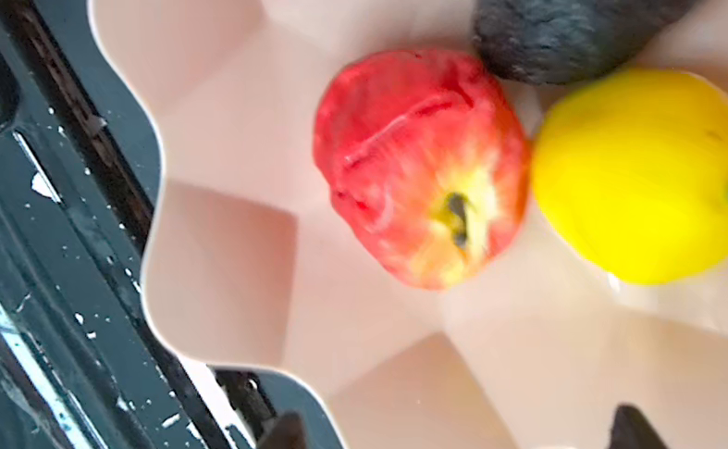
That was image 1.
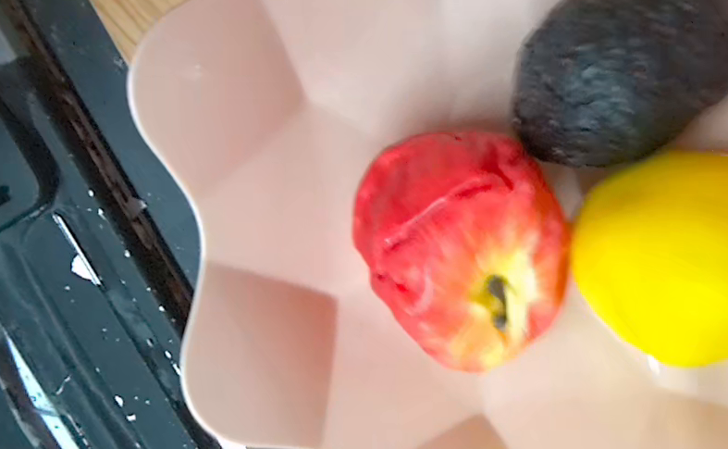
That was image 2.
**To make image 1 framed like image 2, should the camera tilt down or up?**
up

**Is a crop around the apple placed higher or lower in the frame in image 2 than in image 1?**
lower

